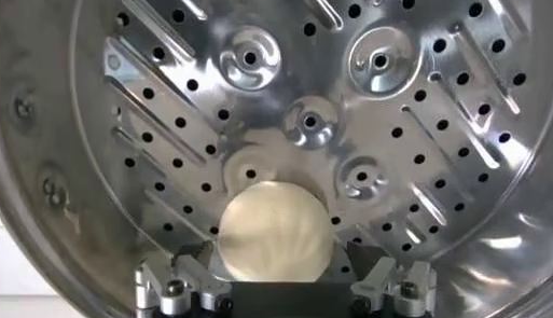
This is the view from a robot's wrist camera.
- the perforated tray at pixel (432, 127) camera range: 21.6 cm
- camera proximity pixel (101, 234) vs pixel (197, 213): Pixel (101, 234)
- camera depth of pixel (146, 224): 24.7 cm
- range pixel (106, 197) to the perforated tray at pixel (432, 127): 21.0 cm
